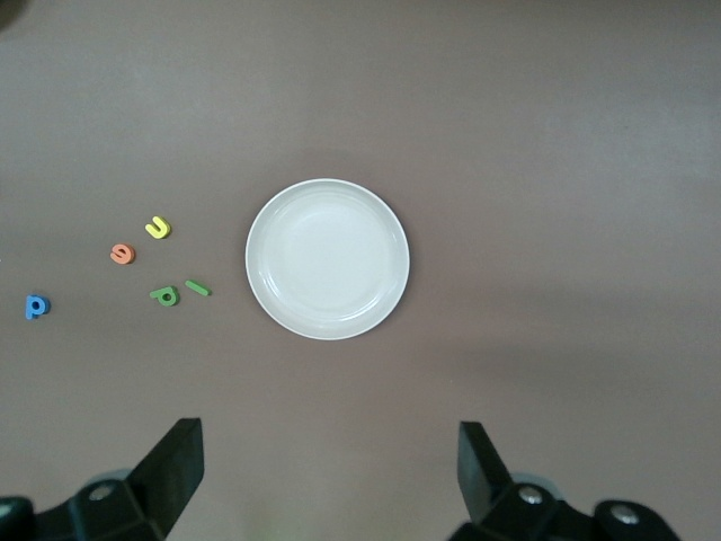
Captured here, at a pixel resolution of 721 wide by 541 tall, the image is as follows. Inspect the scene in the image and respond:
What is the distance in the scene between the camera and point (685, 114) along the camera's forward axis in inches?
19.71

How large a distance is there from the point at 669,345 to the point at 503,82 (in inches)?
15.57

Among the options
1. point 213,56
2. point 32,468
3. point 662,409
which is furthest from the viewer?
point 32,468

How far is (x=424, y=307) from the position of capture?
561mm

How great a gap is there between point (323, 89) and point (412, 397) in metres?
0.41

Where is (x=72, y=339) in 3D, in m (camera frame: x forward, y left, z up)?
(0.590, 0.397, -0.092)

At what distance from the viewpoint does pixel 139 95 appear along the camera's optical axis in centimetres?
51.8

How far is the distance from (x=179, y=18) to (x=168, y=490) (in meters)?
0.54

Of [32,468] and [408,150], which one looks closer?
[408,150]

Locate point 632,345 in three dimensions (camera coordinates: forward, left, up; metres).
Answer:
(0.560, -0.348, -0.095)

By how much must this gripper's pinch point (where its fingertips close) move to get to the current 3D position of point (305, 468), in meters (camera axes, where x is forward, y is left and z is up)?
(0.453, 0.071, -0.219)

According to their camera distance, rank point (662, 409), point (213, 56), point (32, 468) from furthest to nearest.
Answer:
point (32, 468) → point (662, 409) → point (213, 56)

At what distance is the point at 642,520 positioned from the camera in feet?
0.30

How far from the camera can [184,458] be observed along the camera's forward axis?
13.5 cm

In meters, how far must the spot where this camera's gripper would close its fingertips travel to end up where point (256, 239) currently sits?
0.40

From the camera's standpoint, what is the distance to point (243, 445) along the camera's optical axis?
2.014ft

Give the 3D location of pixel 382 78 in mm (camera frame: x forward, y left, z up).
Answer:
(505, -22, 225)

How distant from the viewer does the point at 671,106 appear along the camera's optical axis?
499mm

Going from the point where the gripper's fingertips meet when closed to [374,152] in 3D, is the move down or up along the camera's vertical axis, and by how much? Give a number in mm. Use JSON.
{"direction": "up", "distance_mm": 203}

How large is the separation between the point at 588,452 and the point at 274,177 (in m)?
0.56

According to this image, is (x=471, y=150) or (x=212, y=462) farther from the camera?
(x=212, y=462)

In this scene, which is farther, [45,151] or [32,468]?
[32,468]

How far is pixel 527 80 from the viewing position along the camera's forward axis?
0.50m

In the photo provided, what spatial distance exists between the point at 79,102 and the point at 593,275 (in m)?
0.67

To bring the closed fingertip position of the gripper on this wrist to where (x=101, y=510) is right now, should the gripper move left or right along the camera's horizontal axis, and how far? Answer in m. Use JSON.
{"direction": "left", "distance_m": 0.049}

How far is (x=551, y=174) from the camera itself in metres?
0.52

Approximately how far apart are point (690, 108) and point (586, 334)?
0.950ft
